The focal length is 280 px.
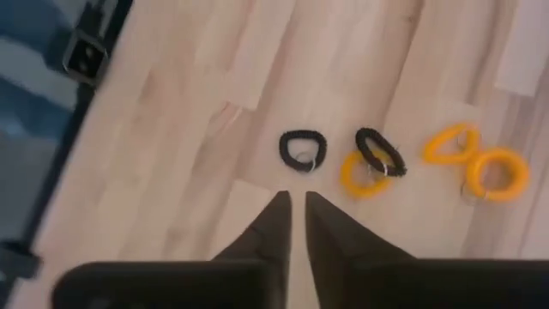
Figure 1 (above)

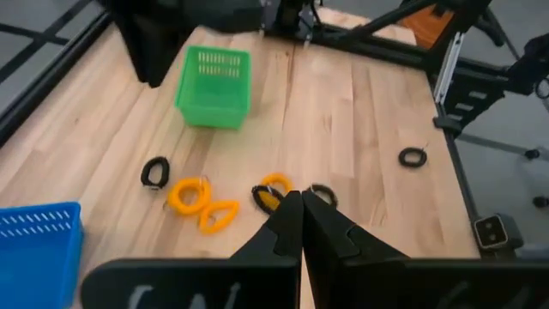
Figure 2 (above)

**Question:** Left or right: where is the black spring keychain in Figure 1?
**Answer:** right

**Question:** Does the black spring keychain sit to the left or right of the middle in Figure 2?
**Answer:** left

